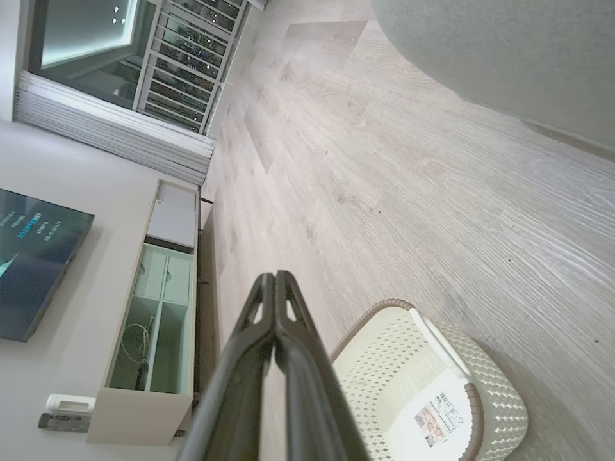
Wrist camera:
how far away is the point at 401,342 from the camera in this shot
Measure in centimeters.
About 55.5 cm.
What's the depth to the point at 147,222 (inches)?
About 80.7 in.
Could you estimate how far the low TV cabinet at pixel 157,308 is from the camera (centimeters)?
About 157.0 cm.
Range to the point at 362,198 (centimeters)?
About 88.9 cm.
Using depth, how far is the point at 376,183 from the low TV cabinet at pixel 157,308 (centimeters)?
About 129.7 cm.
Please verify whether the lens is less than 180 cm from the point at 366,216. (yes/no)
Yes.
